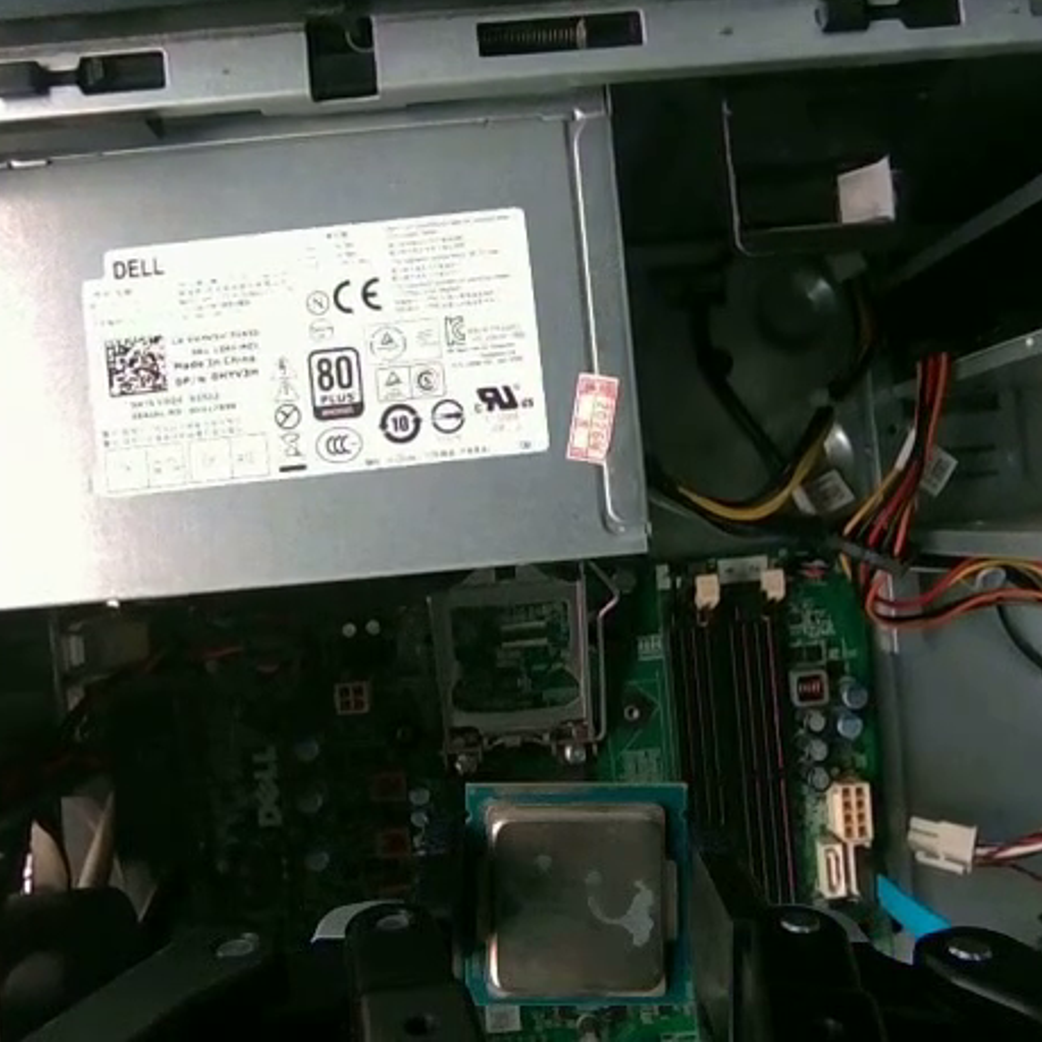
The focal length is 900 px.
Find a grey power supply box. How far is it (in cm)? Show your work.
Pixel: (278, 362)
Endpoints: (236, 122), (278, 584)
Span in the image = √((278 - 236)² + (584 - 122)²) = 464 px
Real span ≈ 8.0 cm
Depth = focal length · real span / span in the image = 900 · 8.0 / 464 = 15.5 cm
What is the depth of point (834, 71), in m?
0.153
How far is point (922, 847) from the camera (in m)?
0.297
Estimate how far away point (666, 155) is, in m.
0.193
